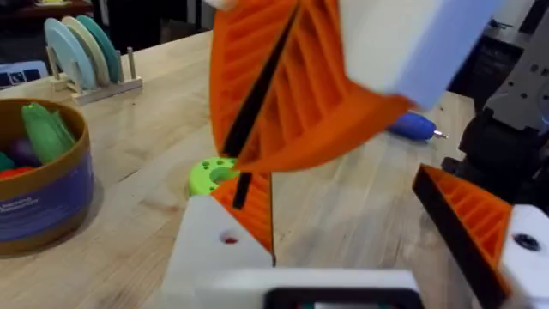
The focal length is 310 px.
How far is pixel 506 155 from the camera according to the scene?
0.347 meters

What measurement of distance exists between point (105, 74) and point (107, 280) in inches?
14.24

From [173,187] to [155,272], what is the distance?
121 mm

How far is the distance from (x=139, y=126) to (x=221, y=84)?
0.404 meters

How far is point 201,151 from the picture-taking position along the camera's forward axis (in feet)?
1.530

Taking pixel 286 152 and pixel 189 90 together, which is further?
pixel 189 90

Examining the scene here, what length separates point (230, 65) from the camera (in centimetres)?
13.5

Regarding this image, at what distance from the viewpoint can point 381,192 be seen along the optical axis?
0.453 metres

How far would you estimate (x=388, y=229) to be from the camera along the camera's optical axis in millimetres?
395

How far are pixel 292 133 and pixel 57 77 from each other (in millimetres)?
586

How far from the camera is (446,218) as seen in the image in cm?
13.7

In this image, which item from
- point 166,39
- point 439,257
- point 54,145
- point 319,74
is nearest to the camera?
point 319,74

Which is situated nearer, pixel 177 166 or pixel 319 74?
pixel 319 74

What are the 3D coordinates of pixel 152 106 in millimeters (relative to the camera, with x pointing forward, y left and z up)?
(548, 211, 89)

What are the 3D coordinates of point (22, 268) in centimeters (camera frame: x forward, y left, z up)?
(28.5, 22.8, -10.1)

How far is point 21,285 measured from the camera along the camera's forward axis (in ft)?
0.893

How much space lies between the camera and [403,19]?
85 millimetres

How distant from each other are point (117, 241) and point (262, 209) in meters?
0.220

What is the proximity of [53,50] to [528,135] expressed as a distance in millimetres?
679

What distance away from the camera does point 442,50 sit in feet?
0.291

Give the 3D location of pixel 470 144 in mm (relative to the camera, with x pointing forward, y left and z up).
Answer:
(369, -234, 15)

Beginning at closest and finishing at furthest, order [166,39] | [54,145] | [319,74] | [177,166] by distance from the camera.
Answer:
[319,74], [54,145], [177,166], [166,39]

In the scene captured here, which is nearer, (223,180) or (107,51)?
(223,180)
